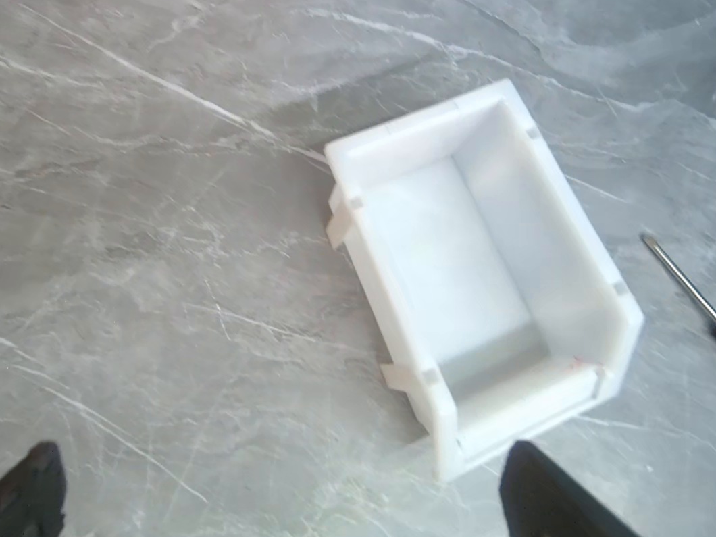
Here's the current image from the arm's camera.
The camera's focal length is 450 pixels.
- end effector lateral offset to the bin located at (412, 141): Right by 0.072 m
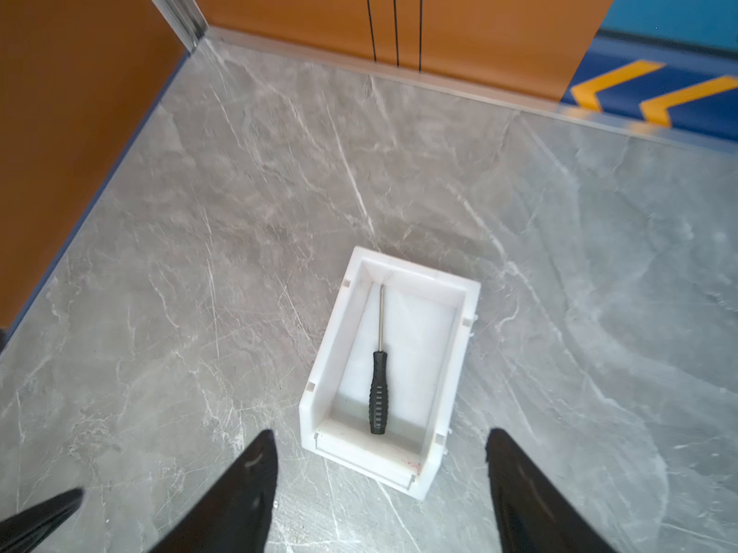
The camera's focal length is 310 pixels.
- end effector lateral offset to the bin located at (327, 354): Left by 0.055 m
